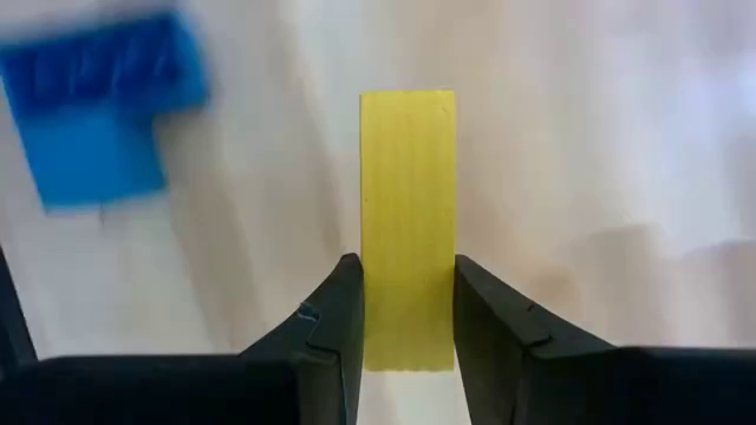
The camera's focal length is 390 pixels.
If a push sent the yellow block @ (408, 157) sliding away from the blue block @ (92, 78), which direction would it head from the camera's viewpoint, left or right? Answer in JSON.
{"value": "right"}
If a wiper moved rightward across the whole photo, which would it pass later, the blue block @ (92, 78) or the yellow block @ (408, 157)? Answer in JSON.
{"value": "the yellow block"}
